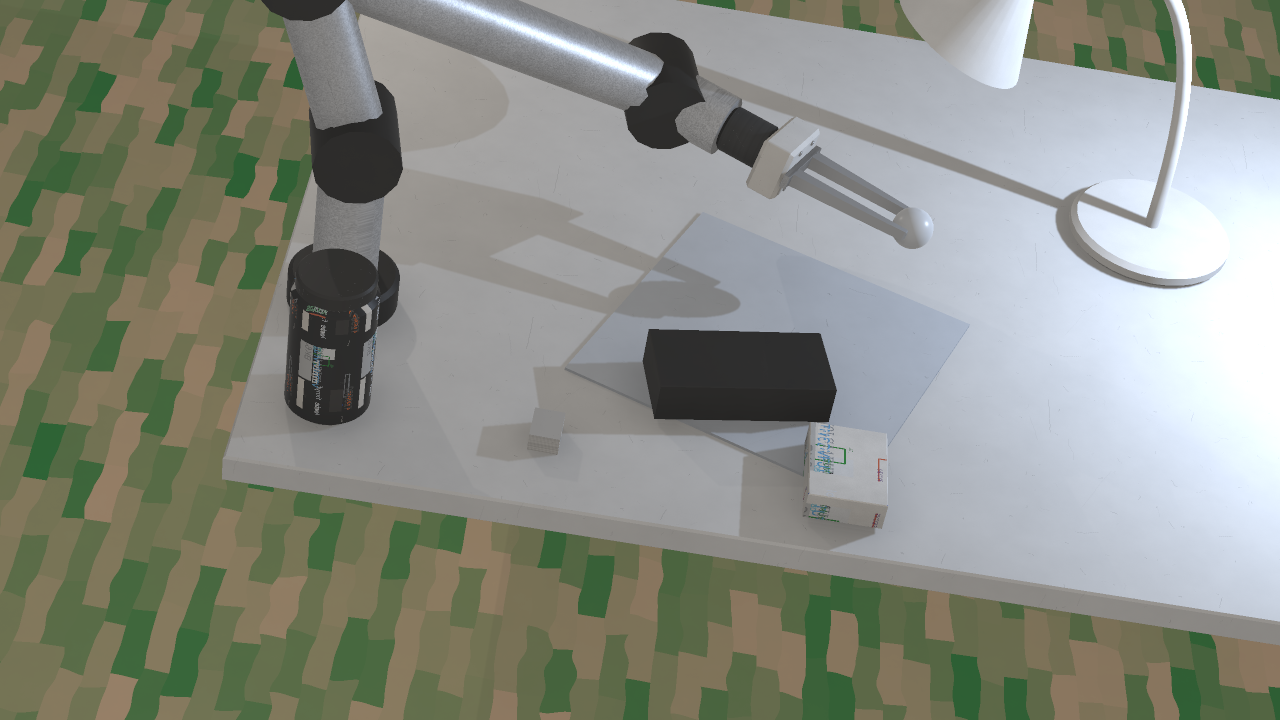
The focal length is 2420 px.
- distance camera to the box at pixel (738,376) (centimetres): 208
- depth at pixel (334,422) (centimetres): 201
- closest to lens, the jar at pixel (332,336) or pixel (43,427): jar at pixel (332,336)
- camera-to-ball at pixel (914,227) distance (centimetres): 216
- pixel (640,86) range from camera (centimetres): 216
- estimated depth of pixel (667,337) (centimetres): 210
